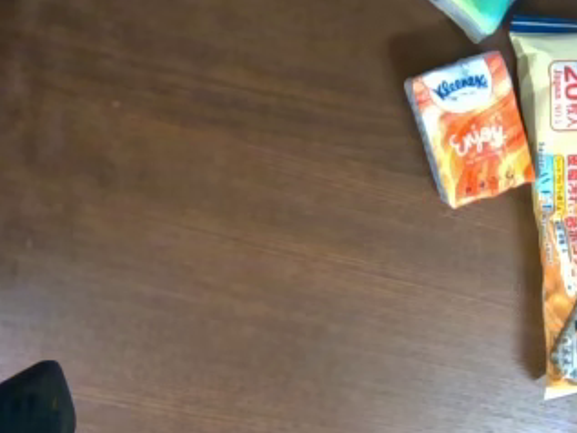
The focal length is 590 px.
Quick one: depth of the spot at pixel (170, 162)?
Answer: 33.9cm
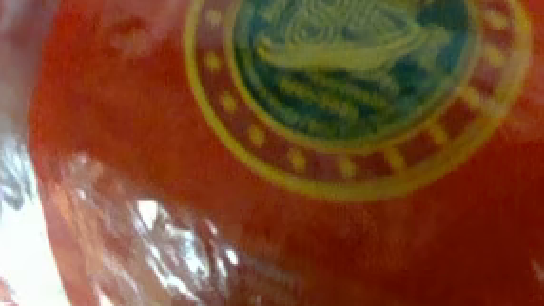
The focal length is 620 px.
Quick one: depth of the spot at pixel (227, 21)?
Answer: 7.4cm
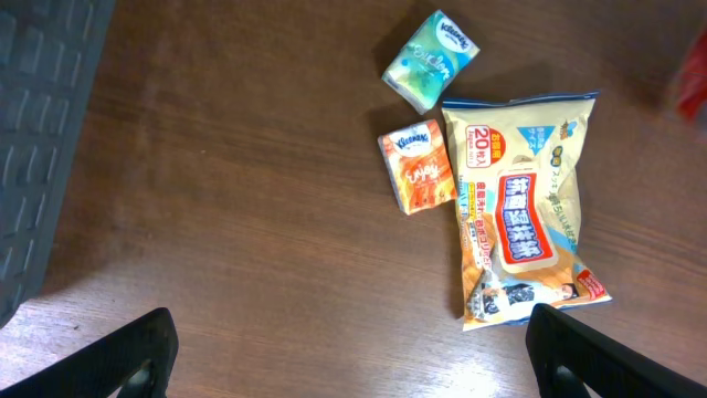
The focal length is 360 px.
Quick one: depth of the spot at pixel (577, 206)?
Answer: 34.6cm
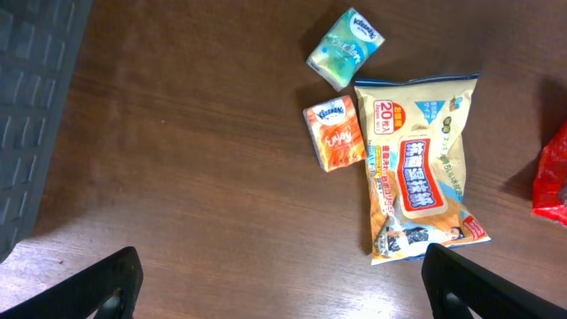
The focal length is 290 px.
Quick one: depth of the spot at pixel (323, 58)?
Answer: 30.8cm
